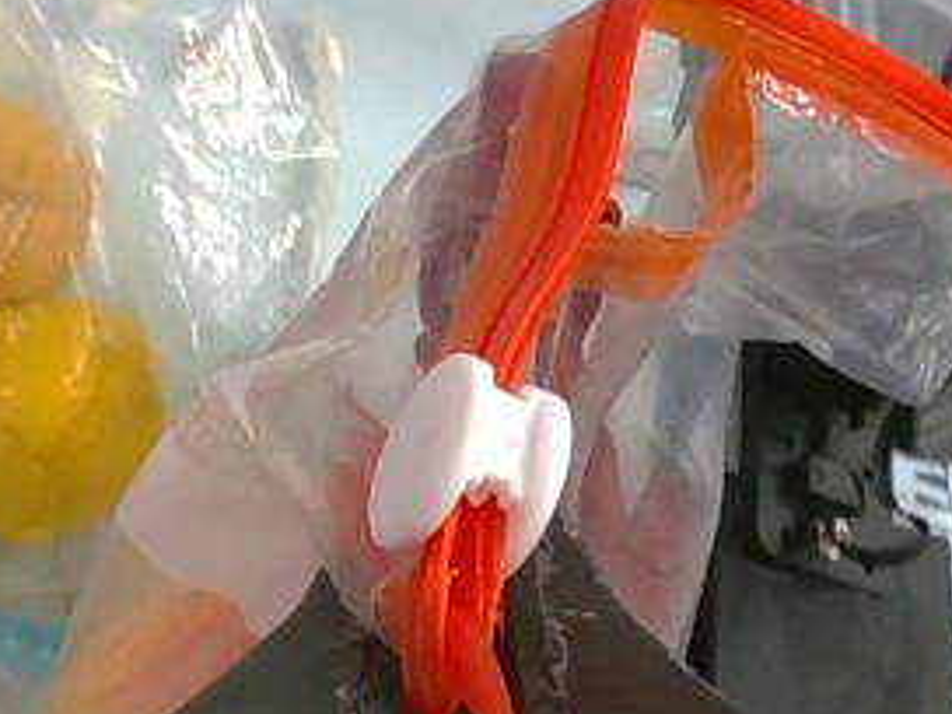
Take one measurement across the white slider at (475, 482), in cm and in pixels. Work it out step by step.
Physical size ≈ 1.4 cm
Edges: (387, 442), (549, 516)
Apparent size = √((549 − 387)² + (516 − 442)²) = 178 px
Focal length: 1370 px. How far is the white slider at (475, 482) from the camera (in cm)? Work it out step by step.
Depth = focal length × physical size ÷ apparent size = 1370 × 1.4 ÷ 178 = 10.8 cm
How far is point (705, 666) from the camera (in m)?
0.472
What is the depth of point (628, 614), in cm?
10.8
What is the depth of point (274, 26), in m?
0.487
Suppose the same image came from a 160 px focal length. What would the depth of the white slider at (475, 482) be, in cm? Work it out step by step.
Depth = focal length × physical size ÷ apparent size = 160 × 1.4 ÷ 178 = 1.3 cm
